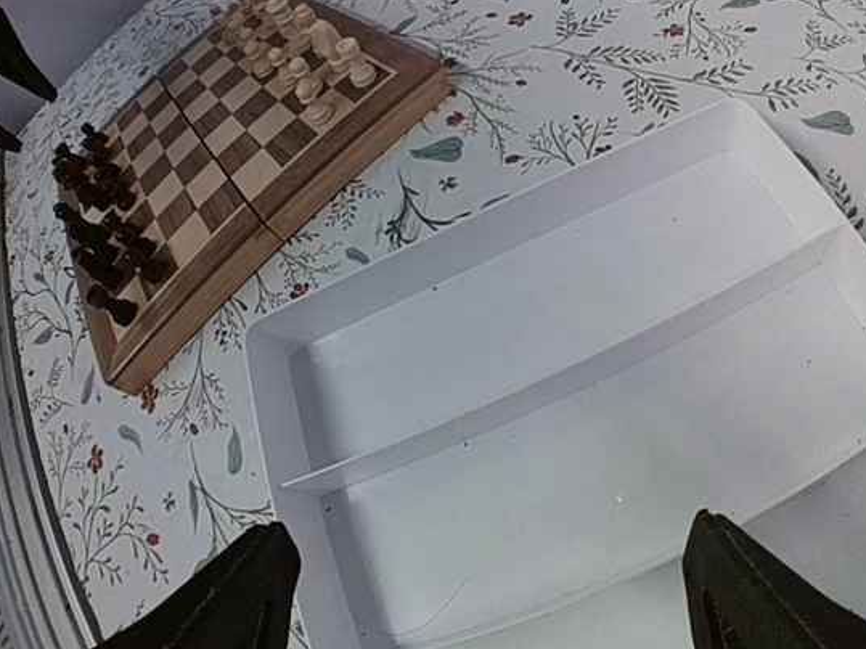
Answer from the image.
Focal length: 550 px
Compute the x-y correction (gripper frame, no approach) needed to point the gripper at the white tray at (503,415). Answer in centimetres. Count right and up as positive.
[+0.9, -6.0]
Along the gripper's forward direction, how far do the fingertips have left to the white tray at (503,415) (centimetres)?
11.4
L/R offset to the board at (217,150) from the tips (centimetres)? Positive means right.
-17.9
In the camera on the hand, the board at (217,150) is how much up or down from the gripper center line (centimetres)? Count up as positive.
+2.0
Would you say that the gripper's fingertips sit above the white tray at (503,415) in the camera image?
no
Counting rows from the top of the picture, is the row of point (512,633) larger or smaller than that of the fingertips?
larger
